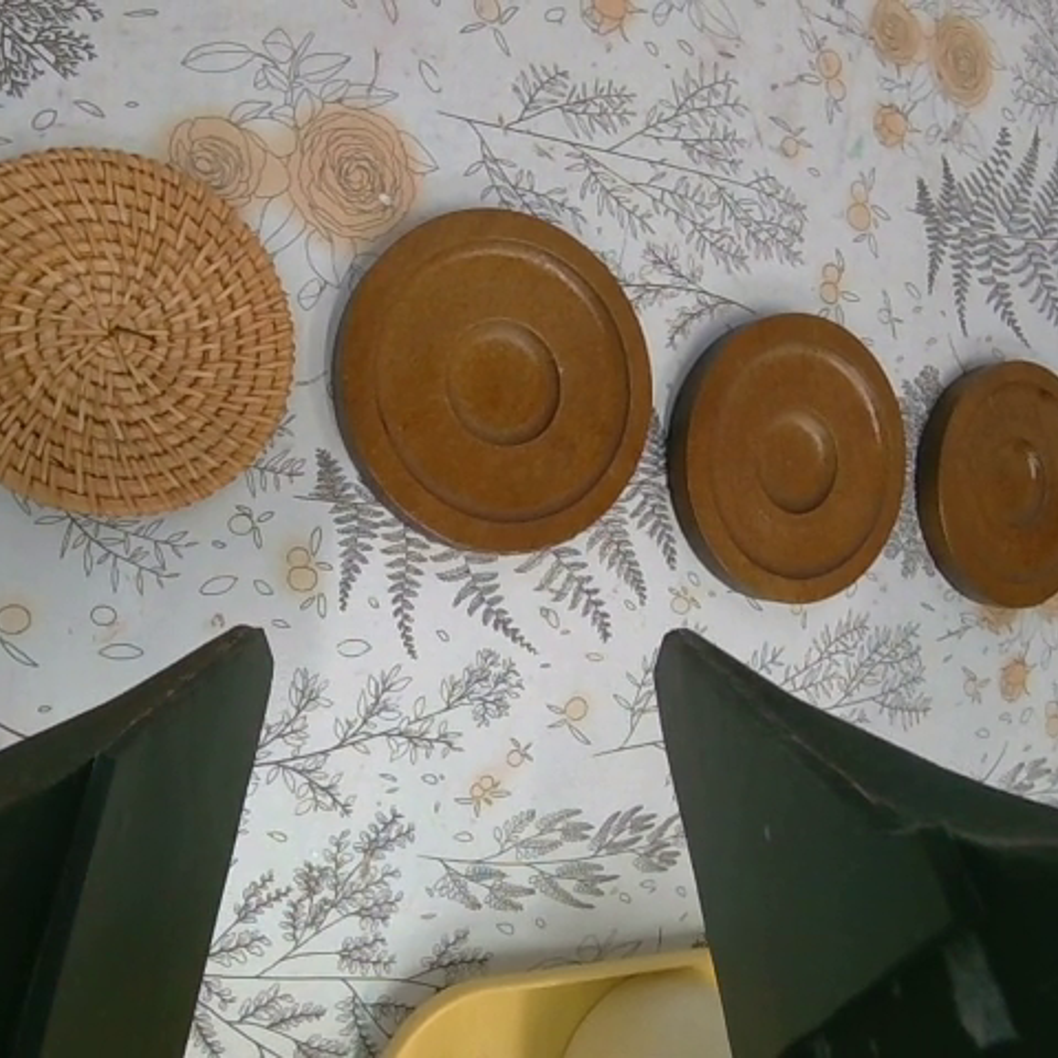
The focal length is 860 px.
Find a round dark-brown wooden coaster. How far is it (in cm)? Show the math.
Position in the image: (1008, 461)
Endpoints: (1007, 362), (1007, 607)
Span in the image = 607 − 362 = 245 px
Physical span ≈ 10.7 cm
Distance = focal length × physical span ÷ span in the image = 860 × 10.7 ÷ 245 = 37.6 cm
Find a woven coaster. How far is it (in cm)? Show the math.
Position in the image: (102, 336)
Endpoints: (99, 150), (99, 512)
Span in the image = 512 − 150 = 362 px
Physical span ≈ 9.7 cm
Distance = focal length × physical span ÷ span in the image = 860 × 9.7 ÷ 362 = 23.0 cm
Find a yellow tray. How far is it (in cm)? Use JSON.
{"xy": [523, 1015], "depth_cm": 28.8}
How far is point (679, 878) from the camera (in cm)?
31.6
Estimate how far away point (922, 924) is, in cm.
6.2
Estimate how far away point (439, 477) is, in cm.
26.4
